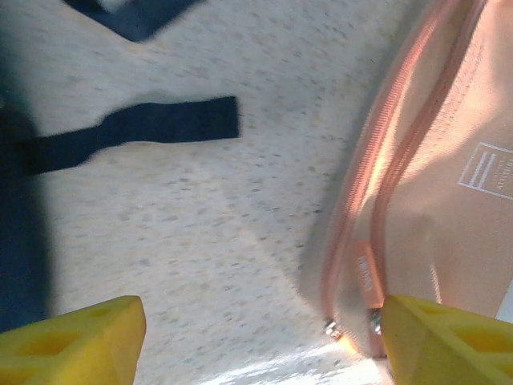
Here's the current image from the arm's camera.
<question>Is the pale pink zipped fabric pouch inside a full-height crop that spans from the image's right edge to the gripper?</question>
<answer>Yes</answer>
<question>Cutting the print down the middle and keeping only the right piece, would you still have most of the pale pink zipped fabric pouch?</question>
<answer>Yes</answer>
